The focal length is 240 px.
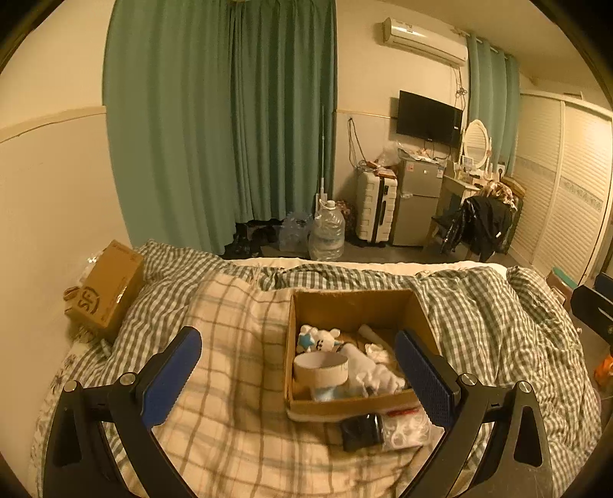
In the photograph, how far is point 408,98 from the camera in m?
1.587

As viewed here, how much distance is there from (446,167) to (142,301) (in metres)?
2.554

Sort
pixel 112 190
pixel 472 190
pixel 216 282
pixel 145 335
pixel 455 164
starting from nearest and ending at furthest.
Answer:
1. pixel 145 335
2. pixel 216 282
3. pixel 112 190
4. pixel 472 190
5. pixel 455 164

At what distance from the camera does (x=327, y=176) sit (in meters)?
2.159

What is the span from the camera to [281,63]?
5.124 feet

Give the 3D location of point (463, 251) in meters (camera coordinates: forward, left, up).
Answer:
(1.399, -1.203, 0.079)

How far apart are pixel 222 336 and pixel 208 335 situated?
1.01 inches

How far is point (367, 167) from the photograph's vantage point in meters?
1.908

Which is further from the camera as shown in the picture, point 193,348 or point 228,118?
point 228,118

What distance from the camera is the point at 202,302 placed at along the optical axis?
0.428m

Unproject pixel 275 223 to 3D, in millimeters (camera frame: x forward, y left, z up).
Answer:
(2360, 221, 389)

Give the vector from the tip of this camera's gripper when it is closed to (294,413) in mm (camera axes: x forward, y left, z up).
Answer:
(142, 4, -171)

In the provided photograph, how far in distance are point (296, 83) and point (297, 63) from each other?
21.5 centimetres

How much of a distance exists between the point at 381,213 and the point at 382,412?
1796 millimetres

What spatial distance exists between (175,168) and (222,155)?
2.546 ft

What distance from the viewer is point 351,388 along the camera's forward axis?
30.4cm

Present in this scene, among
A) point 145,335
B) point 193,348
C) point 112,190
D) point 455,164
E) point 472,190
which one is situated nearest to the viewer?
point 193,348

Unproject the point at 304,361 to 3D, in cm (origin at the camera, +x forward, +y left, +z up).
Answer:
(33.9, -1.0, -15.1)

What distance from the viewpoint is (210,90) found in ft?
4.017

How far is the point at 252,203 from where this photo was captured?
231.7 centimetres

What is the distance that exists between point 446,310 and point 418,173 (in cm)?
165.0

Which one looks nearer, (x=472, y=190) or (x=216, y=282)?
(x=216, y=282)

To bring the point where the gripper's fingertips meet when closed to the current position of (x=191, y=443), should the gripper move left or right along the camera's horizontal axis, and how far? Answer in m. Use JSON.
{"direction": "left", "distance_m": 0.140}

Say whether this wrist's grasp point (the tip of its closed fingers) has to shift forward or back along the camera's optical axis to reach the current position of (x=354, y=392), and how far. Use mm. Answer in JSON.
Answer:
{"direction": "forward", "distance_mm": 167}

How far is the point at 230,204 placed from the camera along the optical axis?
2.057 metres

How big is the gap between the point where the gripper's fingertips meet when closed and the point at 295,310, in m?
0.270

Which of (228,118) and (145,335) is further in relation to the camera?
(228,118)
